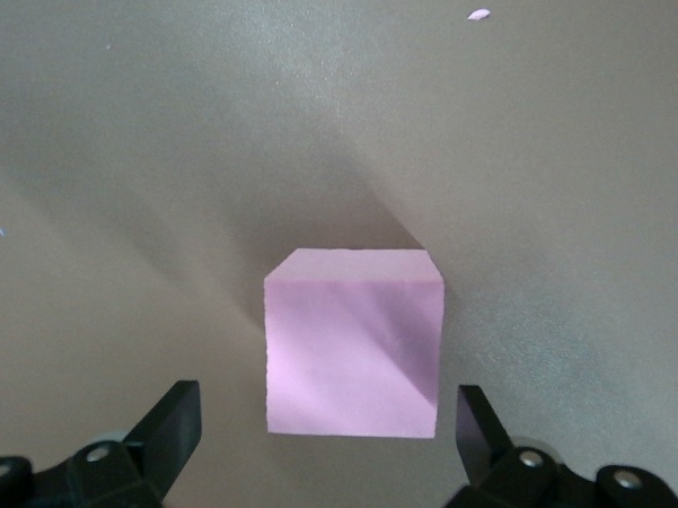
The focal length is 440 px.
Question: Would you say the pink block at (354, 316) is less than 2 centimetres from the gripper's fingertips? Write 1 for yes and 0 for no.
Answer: 0

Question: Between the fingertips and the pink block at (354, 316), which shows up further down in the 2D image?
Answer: the fingertips

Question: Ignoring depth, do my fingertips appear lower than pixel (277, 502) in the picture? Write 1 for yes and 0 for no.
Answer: 0

